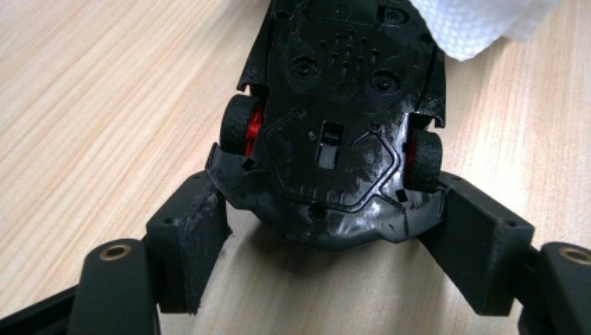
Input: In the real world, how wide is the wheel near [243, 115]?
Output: Around 1.0 cm across.
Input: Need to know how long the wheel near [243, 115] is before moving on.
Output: Approximately 1.7 cm.
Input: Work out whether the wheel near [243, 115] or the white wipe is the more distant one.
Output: The white wipe is farther.
